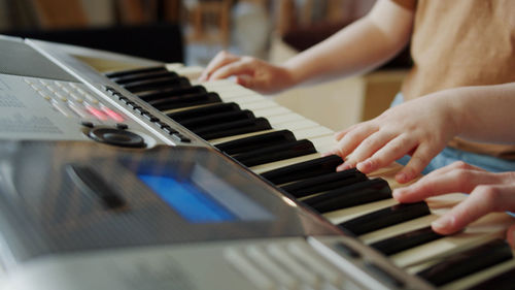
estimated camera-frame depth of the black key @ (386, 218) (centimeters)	67.4
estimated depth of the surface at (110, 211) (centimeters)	60.5
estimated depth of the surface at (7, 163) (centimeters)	64.7
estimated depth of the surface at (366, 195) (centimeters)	70.7
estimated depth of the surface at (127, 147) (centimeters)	72.7
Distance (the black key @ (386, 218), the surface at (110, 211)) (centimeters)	23.8
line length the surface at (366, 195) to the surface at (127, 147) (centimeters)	22.7
